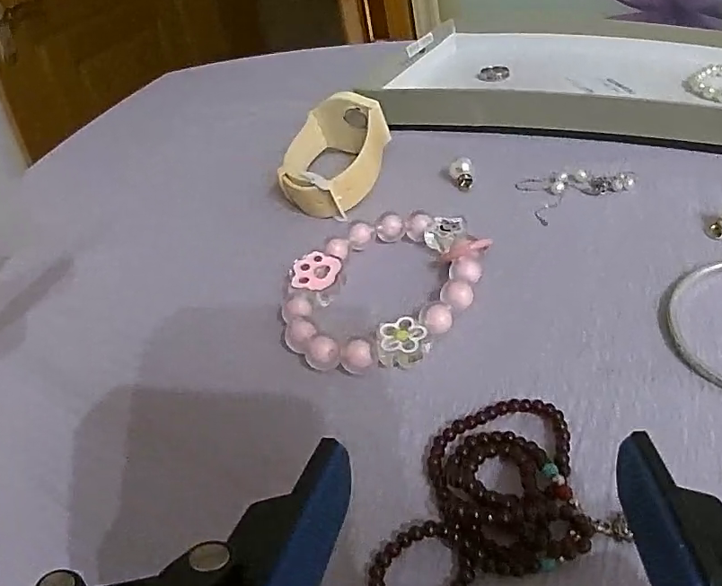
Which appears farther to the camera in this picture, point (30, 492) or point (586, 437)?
point (30, 492)

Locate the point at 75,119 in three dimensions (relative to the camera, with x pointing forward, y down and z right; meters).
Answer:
(1.279, -0.445, -0.775)

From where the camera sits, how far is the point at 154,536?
15.5cm

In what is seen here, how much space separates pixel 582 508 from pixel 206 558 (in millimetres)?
98

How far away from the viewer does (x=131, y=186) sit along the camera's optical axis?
1.225 ft

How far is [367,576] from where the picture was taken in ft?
0.430

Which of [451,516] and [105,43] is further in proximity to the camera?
[105,43]

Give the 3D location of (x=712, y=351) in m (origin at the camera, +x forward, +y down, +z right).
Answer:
(0.154, 0.019, 0.114)

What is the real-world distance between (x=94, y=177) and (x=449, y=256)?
0.340 m

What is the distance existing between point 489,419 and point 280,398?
72 mm

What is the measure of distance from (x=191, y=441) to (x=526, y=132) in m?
0.240

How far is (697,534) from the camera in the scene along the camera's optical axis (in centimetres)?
6.9

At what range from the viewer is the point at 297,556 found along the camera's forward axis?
3.31 inches

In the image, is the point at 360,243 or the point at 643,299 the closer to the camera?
the point at 643,299

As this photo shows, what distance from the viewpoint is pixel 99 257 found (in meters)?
0.304

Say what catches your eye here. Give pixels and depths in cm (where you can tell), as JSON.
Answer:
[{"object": "dark red bead strand", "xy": [496, 513]}, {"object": "cream watch", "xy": [334, 168]}, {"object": "shallow grey box", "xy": [612, 129], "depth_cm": 26.7}, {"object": "pink bead bracelet", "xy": [379, 293]}, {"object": "ring", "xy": [496, 74]}]

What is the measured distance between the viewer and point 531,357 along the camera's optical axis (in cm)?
17.4

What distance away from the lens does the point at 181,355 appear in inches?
8.53
